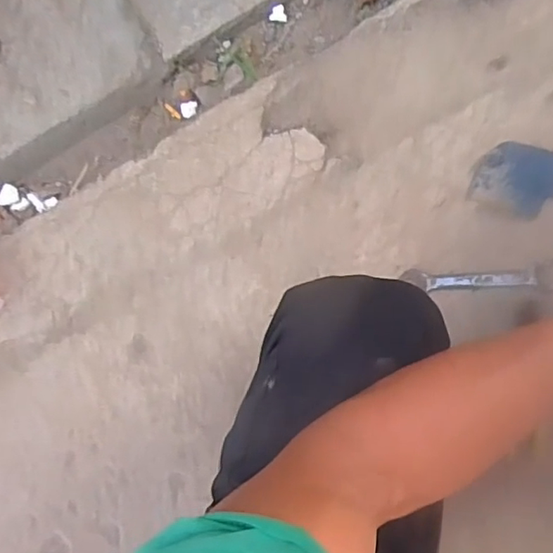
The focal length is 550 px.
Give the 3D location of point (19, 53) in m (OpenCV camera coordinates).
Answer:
(-0.322, -0.275, 0.806)

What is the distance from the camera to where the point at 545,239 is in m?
0.67

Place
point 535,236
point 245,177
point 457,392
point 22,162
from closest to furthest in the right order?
point 457,392 < point 535,236 < point 245,177 < point 22,162

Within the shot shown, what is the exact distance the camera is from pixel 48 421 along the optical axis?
2.571 ft

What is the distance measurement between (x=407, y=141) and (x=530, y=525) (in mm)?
521

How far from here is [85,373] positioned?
78.1cm

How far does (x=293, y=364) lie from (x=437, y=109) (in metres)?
0.44

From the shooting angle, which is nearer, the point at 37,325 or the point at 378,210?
the point at 378,210

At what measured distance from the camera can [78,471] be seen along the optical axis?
2.558ft

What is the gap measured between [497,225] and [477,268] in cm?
5.8

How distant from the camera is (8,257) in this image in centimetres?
79.7

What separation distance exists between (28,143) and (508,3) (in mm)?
627

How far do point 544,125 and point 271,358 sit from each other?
0.47m

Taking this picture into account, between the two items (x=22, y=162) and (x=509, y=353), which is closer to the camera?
(x=509, y=353)

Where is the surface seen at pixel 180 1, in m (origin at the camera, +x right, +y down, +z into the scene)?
(-0.113, -0.335, 0.774)

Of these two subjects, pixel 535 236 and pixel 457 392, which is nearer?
pixel 457 392

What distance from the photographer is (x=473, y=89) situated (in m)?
0.70

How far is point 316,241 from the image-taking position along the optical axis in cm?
72.6

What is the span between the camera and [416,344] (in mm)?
416

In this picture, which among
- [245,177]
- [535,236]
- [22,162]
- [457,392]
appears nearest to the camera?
[457,392]

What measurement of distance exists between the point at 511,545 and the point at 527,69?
60.1cm

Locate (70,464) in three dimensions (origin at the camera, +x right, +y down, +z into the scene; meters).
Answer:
(-0.287, 0.268, 0.782)

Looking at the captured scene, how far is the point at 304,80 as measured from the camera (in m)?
0.74
